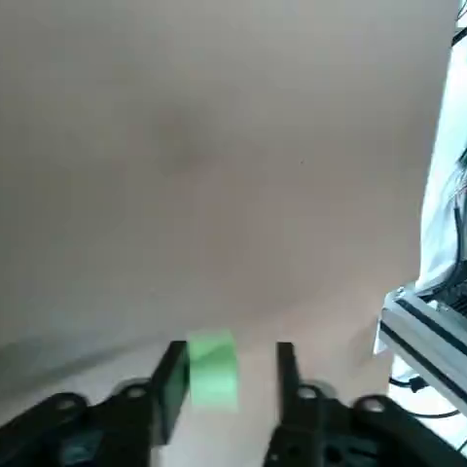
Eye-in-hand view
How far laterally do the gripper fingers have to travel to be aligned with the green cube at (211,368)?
0.9 centimeters to the left.
